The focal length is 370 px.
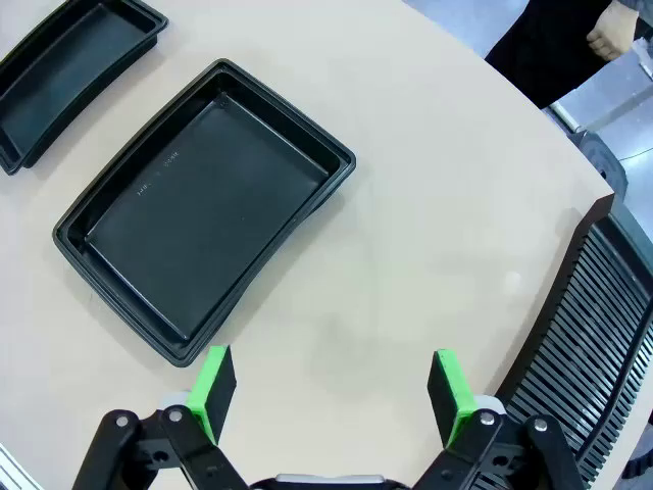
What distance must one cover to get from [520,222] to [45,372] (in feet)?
1.410

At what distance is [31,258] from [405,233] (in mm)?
310

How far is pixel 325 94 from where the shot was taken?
0.951 ft

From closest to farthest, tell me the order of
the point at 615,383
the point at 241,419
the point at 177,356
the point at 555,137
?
the point at 177,356 → the point at 241,419 → the point at 615,383 → the point at 555,137

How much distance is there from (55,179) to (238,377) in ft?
0.735

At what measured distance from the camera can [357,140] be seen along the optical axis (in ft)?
0.942

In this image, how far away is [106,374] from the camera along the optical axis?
0.754 ft

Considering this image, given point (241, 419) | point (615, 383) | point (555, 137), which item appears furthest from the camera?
point (555, 137)

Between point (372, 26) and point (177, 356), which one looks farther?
point (372, 26)

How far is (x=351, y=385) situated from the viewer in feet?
0.842

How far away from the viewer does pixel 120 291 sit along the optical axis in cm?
22.3

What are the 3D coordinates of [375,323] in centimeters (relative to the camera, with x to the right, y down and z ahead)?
(3.8, 5.1, 26.7)

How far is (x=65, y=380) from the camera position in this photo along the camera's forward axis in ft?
0.730

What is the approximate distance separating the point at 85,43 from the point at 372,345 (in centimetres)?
39.2

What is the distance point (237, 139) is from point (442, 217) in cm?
17.7

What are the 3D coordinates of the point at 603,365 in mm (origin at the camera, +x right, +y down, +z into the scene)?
(273, 109, 271)

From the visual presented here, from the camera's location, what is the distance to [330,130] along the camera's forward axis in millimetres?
285

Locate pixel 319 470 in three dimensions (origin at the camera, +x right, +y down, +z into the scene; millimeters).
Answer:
(-4, 163, 243)

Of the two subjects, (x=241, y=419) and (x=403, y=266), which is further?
(x=403, y=266)

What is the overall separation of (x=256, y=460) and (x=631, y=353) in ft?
1.232

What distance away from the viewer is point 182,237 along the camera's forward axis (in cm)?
25.4

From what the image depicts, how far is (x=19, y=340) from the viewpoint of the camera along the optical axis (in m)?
0.219

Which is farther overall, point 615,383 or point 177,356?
point 615,383
